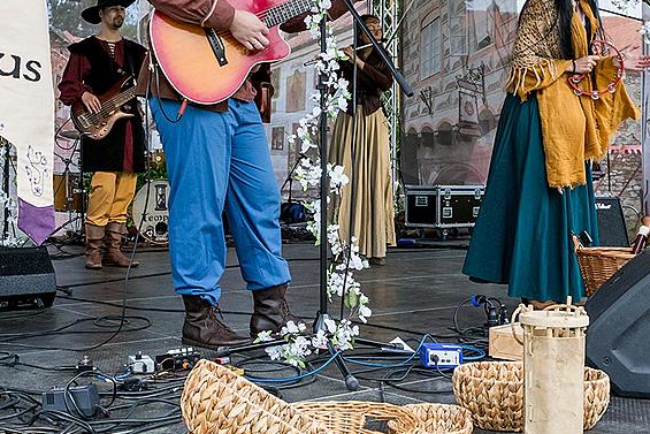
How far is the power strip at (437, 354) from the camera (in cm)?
283.4
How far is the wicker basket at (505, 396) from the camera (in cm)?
216.6
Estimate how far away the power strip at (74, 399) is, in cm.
220.3
